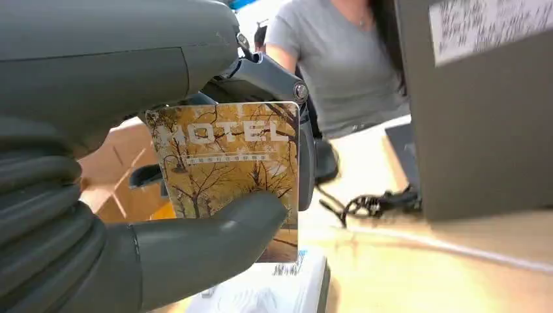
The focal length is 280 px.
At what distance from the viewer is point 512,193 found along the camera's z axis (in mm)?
197

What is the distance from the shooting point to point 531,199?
19.8 centimetres

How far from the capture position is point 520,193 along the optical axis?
0.644 ft

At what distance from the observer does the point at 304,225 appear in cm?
27.6

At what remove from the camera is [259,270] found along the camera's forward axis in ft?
0.61

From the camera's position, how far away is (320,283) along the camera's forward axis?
168 millimetres

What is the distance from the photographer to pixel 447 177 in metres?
0.20

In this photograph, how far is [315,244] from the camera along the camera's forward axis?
0.24m

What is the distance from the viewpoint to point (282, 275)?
0.18 metres
